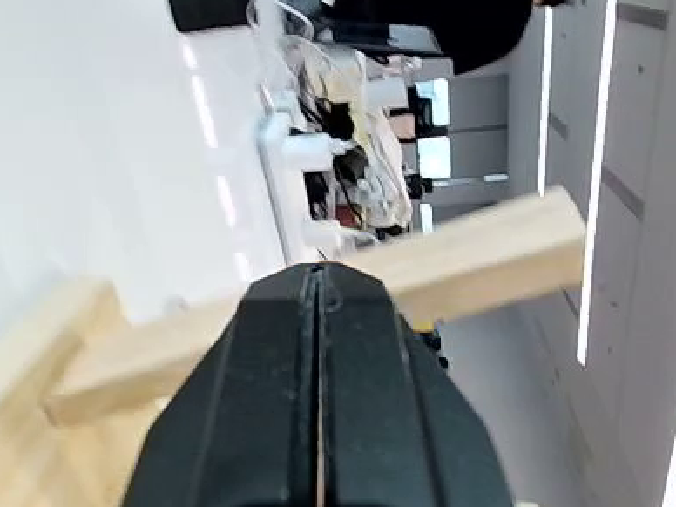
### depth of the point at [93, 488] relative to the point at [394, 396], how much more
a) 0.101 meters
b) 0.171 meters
b) 0.171 meters

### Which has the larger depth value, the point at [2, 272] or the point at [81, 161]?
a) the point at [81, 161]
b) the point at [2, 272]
a) the point at [81, 161]

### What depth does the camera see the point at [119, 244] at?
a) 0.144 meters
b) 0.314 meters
b) 0.314 meters

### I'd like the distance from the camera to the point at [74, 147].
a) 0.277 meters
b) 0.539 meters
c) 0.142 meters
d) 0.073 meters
a) 0.277 meters

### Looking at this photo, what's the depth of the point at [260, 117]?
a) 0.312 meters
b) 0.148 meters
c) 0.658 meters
c) 0.658 meters

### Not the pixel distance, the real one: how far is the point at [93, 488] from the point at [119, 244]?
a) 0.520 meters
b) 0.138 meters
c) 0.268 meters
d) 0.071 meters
b) 0.138 meters

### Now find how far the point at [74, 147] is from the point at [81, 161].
0.008 meters

